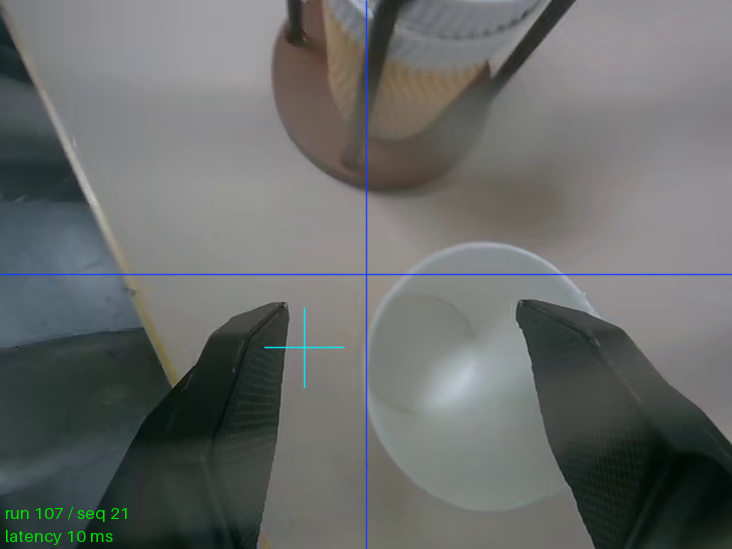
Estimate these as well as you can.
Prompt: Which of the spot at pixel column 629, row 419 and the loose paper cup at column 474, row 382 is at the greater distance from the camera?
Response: It would be the loose paper cup at column 474, row 382.

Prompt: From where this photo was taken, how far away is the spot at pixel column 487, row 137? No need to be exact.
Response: Approximately 23 centimeters.

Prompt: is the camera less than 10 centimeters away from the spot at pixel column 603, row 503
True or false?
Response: True

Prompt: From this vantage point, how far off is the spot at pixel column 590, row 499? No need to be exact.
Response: About 7 centimeters from the camera.

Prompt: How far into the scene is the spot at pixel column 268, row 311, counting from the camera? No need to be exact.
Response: Approximately 9 centimeters.

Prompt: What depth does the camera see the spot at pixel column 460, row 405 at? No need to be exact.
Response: It's about 20 centimeters away.

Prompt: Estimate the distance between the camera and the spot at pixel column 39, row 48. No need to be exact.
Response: 21 centimeters or so.

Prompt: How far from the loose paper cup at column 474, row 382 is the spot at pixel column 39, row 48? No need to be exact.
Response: It's about 26 centimeters.

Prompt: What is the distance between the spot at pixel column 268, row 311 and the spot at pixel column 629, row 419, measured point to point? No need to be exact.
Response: I get 7 centimeters.

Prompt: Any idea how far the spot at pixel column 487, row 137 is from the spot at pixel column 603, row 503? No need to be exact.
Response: Best guess: 20 centimeters.

